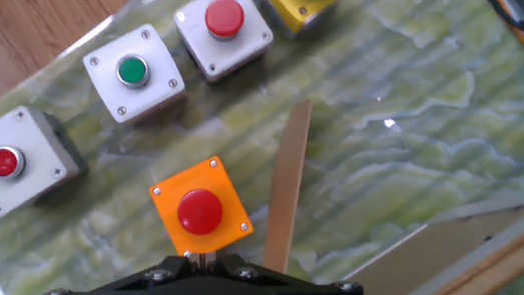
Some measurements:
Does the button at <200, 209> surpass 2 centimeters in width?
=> yes
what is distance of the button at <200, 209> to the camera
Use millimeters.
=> 391
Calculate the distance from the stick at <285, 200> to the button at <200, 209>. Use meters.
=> 0.074
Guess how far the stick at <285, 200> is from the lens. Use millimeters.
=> 398
